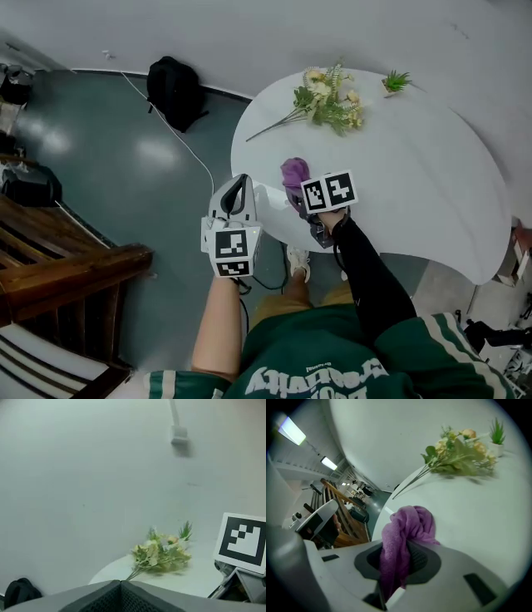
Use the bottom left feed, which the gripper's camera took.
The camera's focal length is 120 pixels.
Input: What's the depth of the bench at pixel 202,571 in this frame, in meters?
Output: The bench at pixel 202,571 sits about 0.330 meters away.
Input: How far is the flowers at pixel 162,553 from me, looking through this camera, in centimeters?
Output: Looks like 34.1 centimeters.
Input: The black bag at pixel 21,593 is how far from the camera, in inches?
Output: Roughly 17.1 inches from the viewpoint.
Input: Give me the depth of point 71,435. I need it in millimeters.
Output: I'd say 580 millimeters.
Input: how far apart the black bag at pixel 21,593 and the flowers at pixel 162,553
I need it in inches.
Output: Roughly 36.5 inches.
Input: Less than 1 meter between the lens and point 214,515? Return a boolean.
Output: True
